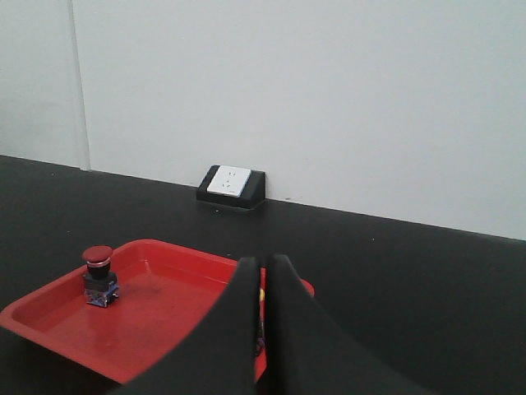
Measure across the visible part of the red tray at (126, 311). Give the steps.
Physical size ≈ 26.4 cm
Edge pixels: (53, 350), (228, 259)
Size in pixels = sqrt((228 - 53)^2 + (350 - 259)^2) = 197 px
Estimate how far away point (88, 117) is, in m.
1.176
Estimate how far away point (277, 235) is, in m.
0.802
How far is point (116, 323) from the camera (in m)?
0.526
